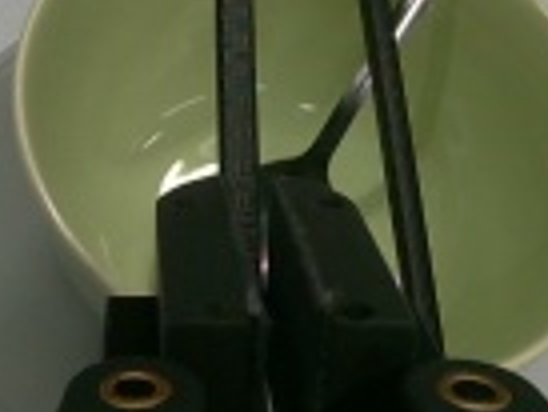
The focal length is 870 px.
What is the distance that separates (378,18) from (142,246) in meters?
0.080

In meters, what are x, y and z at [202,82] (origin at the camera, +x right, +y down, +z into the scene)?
(-0.019, -0.032, 0.224)

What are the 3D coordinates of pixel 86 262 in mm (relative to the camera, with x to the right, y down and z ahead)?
(-32, 9, 142)

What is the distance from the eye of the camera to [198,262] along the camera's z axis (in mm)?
87

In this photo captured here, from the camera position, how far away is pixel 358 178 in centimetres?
23.0

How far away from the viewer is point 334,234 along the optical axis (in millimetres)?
93

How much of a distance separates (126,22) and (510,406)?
14.9 cm

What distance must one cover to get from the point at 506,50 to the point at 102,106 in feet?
0.311

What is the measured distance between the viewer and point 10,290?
0.670 ft

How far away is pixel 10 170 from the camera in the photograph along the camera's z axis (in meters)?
0.221

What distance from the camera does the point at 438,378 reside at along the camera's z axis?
0.076 meters

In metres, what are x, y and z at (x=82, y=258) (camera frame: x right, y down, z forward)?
(-0.032, 0.009, 0.142)

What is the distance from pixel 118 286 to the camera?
14.1 centimetres

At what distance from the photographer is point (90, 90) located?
194 mm

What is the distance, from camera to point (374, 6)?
17.9 cm
